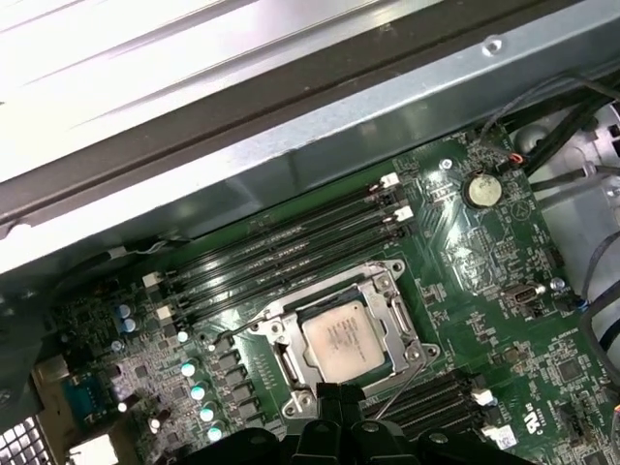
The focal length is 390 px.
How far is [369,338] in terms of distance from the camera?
0.23 m

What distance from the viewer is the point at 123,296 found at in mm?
234

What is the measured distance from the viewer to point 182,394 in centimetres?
23.2

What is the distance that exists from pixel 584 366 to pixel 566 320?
3.1cm

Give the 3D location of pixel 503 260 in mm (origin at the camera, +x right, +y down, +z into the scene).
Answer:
(120, 13, 235)

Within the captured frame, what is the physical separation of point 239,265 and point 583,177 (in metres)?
0.23

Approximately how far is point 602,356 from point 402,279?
0.413 feet

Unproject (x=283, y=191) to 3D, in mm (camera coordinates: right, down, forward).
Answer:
(-13, -24, 200)

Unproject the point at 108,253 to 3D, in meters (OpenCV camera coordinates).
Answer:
(-0.098, 0.007, 0.186)

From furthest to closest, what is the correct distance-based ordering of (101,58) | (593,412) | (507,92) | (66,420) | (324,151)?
(101,58)
(593,412)
(66,420)
(507,92)
(324,151)

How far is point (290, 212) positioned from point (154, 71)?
0.455 ft

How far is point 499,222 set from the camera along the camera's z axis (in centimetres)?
23.5

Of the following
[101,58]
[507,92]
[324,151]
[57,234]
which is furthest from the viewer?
[101,58]

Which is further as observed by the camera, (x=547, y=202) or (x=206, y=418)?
(x=547, y=202)

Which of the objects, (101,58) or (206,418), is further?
(101,58)

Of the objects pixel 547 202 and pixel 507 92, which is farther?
pixel 547 202

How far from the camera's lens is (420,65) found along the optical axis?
0.284ft

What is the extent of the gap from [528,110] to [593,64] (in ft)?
0.14

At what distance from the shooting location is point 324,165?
18.1 cm

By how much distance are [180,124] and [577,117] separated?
257mm

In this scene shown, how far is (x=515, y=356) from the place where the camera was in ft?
0.76

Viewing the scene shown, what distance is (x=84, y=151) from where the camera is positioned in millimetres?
85

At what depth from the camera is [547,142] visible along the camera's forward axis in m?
0.24
